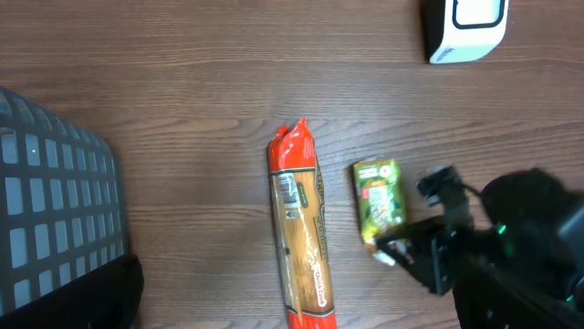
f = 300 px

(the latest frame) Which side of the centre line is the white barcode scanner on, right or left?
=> right
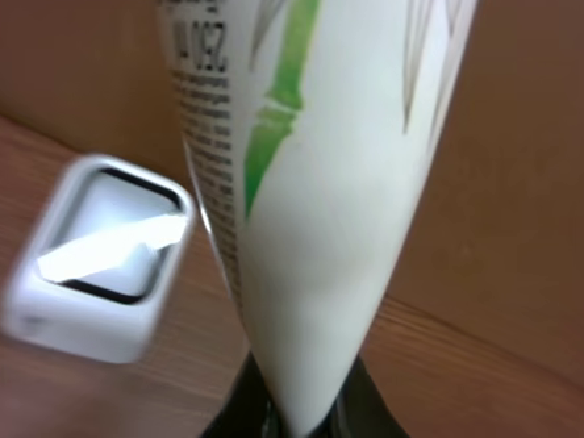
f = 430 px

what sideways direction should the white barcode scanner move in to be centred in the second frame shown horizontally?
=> right
